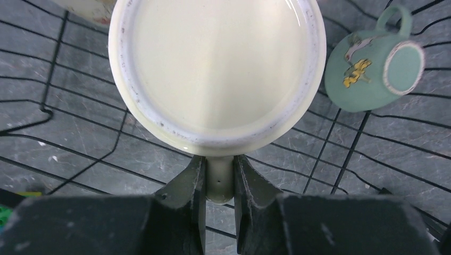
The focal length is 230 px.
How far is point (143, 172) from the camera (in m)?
0.313
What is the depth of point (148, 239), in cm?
3.5
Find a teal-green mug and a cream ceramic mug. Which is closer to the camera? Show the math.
Teal-green mug: at (375, 66), depth ≈ 21.8 cm
Cream ceramic mug: at (216, 61), depth ≈ 10.5 cm
Depths: 10.5 < 21.8
Answer: cream ceramic mug
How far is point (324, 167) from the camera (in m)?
0.319
